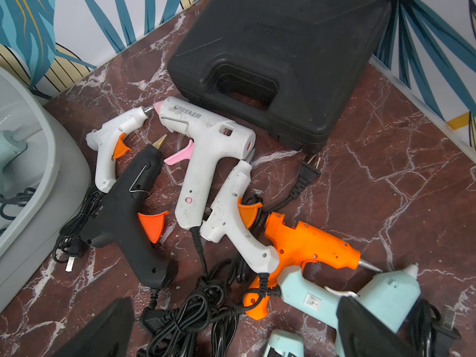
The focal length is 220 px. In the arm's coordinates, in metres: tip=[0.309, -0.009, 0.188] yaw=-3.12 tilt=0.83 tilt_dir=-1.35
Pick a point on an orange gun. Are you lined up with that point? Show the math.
Orange gun: at (303, 245)
Spot straight below the gripper: (260, 287)
Error right in the picture ≈ 0.046 m
Error up in the picture ≈ 0.039 m
Picture right, in the arm's axes = (cos(yaw), sin(yaw)) = (cos(-3.12), sin(-3.12)) = (-1.000, -0.022)
Picture up, in the arm's axes = (-sin(yaw), cos(yaw)) = (0.022, -1.000)
Move = error right × picture right + error up × picture up = 0.046 × (-1.000, -0.022) + 0.039 × (0.022, -1.000) = (-0.045, -0.040) m
New position = tip + move = (0.309, -0.009) + (-0.045, -0.040) = (0.264, -0.049) m
Length of the move = √((-0.045)² + (-0.040)²) = 0.060 m
Lined up (within 0.02 m)? 0.060 ≥ 0.02, so no
